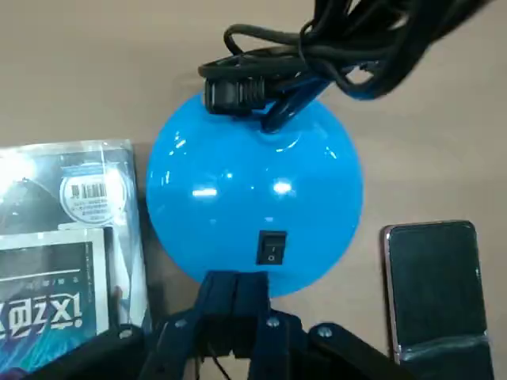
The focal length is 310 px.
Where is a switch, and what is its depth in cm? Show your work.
Pixel: (272, 241)
Edges: (258, 246), (284, 249)
Size in the image = sqrt((284 - 258)^2 + (249 - 246)^2) = 26 px
Physical size: about 1.4 cm
Distance from the camera = focal length * physical size / size in the image = 310 * 1.4 / 26 = 16.7 cm
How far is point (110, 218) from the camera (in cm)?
17.2
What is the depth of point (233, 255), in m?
0.184
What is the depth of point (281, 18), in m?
0.212
